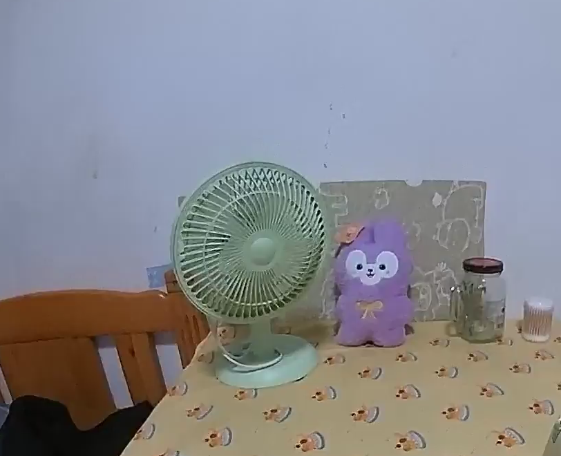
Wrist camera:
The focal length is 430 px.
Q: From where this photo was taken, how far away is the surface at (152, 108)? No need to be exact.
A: Looks like 84 centimeters.
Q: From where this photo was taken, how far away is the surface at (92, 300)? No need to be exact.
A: Looks like 88 centimeters.
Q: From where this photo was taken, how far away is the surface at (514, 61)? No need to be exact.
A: Looks like 70 centimeters.
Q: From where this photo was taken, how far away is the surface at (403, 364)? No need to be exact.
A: Looks like 62 centimeters.
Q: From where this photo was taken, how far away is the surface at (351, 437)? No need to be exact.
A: Looks like 45 centimeters.
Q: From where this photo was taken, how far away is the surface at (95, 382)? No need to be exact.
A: Looks like 92 centimeters.
